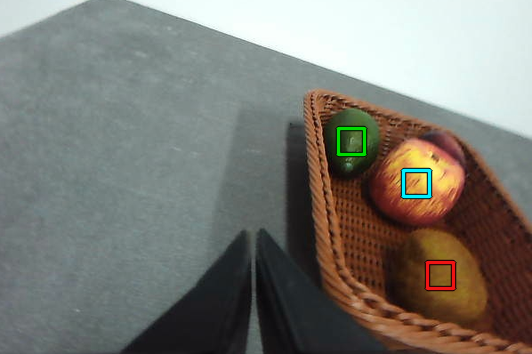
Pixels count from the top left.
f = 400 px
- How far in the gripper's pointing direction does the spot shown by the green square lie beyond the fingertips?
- 24.8 cm
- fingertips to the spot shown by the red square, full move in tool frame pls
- right by 11.7 cm; down by 9.8 cm; forward by 10.8 cm
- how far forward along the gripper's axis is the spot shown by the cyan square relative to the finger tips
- 19.3 cm
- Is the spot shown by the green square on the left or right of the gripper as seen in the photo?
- right
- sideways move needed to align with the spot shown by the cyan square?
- right by 13.1 cm
